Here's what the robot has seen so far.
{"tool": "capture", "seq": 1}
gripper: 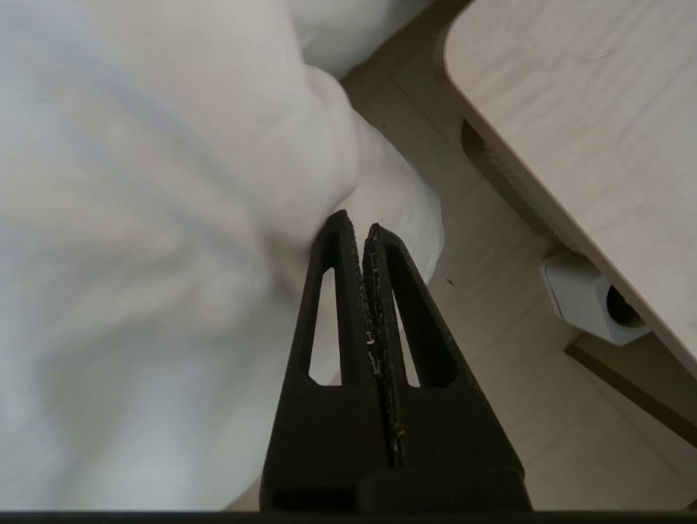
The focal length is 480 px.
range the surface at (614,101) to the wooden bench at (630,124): 1.2 cm
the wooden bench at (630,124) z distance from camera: 20.2 cm
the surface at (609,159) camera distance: 20.5 cm
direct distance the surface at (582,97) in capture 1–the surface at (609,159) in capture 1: 2.9 cm
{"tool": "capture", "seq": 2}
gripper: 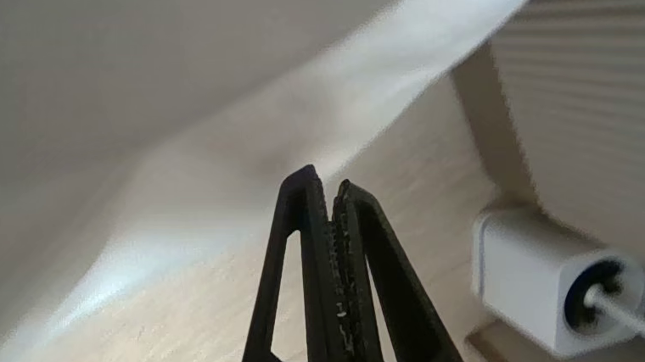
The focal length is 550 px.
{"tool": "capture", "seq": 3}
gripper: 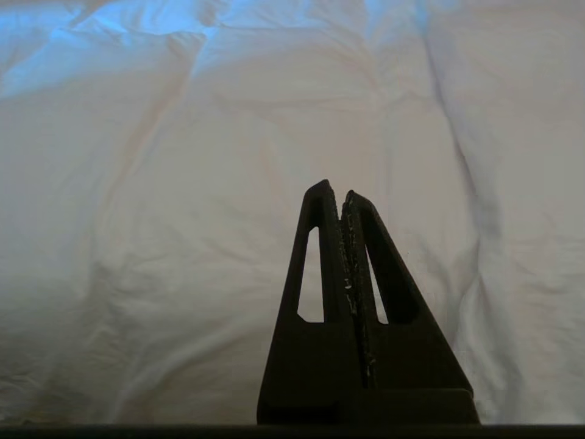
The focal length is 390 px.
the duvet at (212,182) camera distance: 47.0 cm
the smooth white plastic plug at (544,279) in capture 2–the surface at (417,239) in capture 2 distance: 14.1 cm
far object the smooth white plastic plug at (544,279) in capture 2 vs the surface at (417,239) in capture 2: the surface at (417,239) in capture 2
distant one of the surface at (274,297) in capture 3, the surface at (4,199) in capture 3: the surface at (4,199) in capture 3
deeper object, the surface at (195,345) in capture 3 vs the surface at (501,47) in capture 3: the surface at (501,47) in capture 3
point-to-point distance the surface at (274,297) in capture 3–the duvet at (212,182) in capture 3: 15.8 cm
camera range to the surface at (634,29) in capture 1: 19.3 cm
